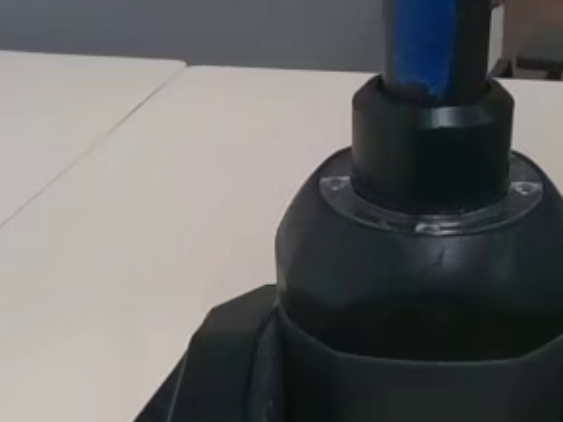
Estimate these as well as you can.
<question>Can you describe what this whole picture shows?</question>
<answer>A bulky dark device with a domed section and a narrower cylinder on top fills the right side of the view. Behind it is a wide, mostly empty pale surface, with a grey band along the top of the picture. A patch of blue shows on the upright part near the top edge.</answer>
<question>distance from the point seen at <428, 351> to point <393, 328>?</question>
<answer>0.4cm</answer>
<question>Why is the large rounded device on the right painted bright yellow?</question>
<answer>It isn't yellow; the rounded device on the right is black.</answer>
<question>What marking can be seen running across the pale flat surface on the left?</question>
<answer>A thin diagonal seam line</answer>
